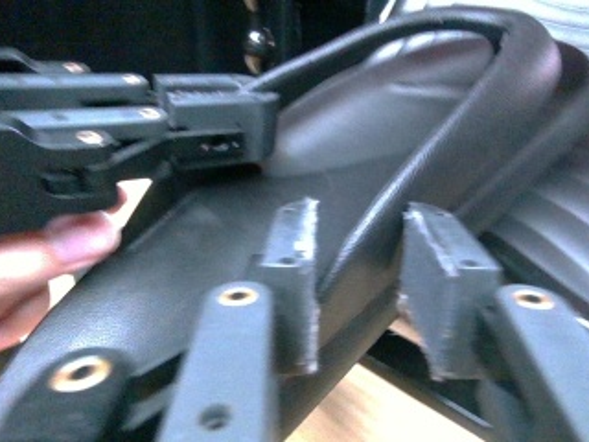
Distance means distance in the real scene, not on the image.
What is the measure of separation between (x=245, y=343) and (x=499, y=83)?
12.4 centimetres

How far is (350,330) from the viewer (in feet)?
0.380

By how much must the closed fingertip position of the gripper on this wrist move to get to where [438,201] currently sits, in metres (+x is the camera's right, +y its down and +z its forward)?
(0.027, -0.013, 0.011)

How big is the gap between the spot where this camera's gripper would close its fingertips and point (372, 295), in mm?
17

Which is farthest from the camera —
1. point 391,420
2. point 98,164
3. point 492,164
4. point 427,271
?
point 391,420

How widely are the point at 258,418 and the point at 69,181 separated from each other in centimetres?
9.2

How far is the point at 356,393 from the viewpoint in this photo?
0.238 meters

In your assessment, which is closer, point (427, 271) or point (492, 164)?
point (427, 271)

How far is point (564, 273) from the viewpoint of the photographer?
164 mm

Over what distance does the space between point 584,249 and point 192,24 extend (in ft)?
4.645

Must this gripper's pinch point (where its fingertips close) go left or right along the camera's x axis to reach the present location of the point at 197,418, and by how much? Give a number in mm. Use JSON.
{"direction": "left", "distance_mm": 30}

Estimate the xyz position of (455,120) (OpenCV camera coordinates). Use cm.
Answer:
(4.9, -3.1, 11.8)

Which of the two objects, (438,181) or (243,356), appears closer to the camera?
(243,356)

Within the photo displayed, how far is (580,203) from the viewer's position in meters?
0.179

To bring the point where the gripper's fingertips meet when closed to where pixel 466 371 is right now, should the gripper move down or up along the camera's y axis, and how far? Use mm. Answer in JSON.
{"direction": "down", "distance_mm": 23}

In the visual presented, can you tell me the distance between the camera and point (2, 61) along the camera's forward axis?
0.146 meters

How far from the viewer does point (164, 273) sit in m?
0.134

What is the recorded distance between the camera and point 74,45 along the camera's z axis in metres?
1.212

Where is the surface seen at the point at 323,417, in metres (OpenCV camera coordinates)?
(0.017, 0.112, 0.228)

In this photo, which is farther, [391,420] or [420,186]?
[391,420]

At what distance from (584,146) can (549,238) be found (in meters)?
0.059

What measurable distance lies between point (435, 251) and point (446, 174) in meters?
0.048

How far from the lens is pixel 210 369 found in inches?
2.21

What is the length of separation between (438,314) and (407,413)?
179 millimetres

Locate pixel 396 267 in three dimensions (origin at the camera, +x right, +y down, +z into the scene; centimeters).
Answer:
(3.1, 1.4, 11.8)

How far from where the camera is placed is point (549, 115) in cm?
16.0

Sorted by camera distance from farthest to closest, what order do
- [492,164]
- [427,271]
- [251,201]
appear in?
[251,201]
[492,164]
[427,271]
